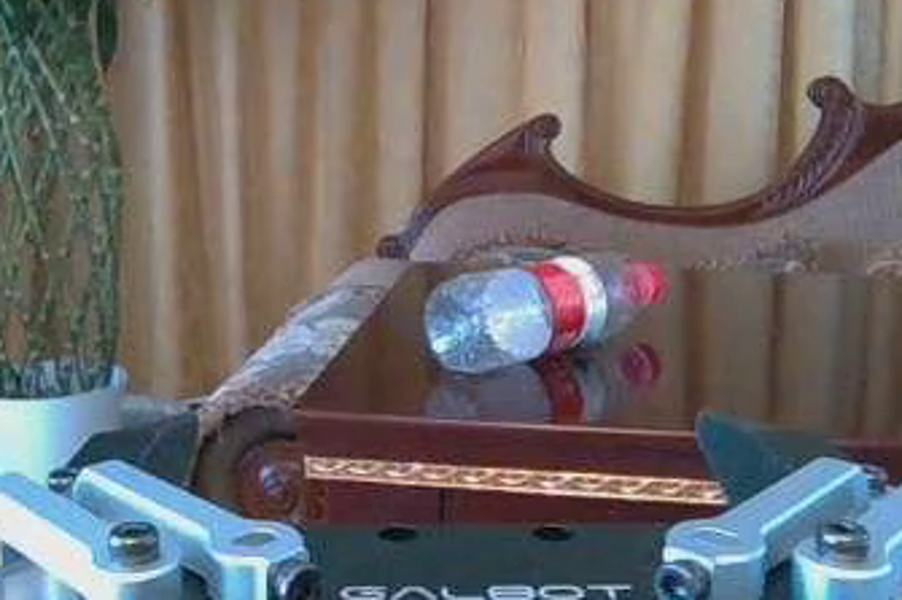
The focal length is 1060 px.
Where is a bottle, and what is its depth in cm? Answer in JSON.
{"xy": [491, 321], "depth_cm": 66.9}
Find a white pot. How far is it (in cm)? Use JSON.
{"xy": [25, 437], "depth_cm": 211.6}
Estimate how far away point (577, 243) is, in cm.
203.9
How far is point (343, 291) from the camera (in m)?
1.897
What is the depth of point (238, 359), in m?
2.802
